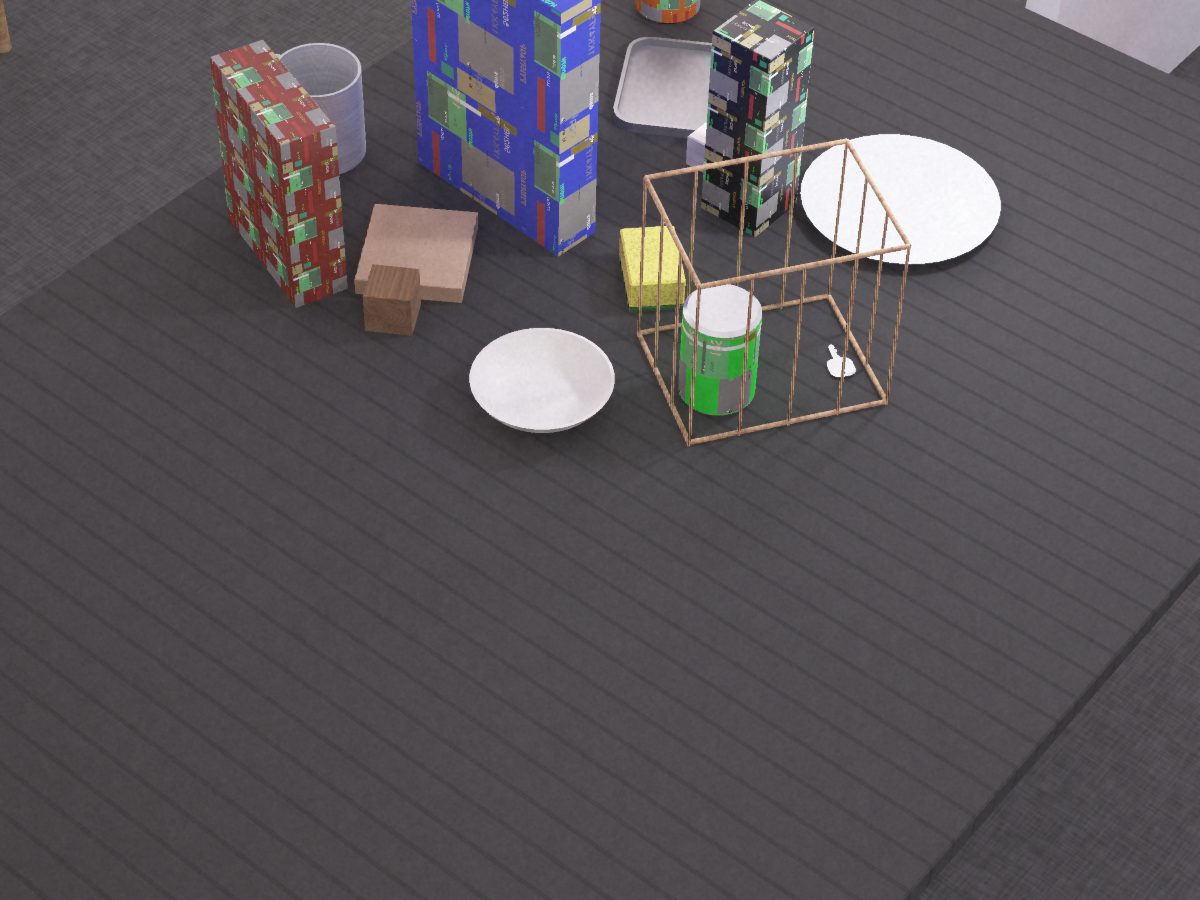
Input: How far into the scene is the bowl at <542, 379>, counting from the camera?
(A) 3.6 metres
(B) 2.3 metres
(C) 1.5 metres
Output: B
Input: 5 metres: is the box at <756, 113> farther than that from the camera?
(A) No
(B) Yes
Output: A
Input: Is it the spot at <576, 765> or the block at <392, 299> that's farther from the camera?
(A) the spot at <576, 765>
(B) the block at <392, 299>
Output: B
